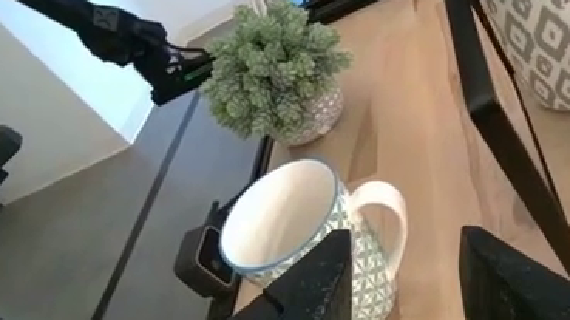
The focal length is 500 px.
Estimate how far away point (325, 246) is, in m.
0.094
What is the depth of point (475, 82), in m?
0.198
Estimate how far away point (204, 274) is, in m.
0.412
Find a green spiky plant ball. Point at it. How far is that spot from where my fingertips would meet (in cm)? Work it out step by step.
Where the fingertips would meet: pixel (406, 249), depth ≈ 10.9 cm
Green spiky plant ball: pixel (278, 64), depth ≈ 45.3 cm
Forward = object depth − fingertip depth = 45.3 − 10.9 = 34.4 cm
Right of the fingertips ≈ -8.2 cm
Down from the fingertips ≈ -10.8 cm
Distance = √(forward² + right² + down²) = √(34.4² + (-8.2)² + (-10.8)²) = 37.0 cm
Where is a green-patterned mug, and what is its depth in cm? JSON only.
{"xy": [298, 203], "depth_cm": 34.0}
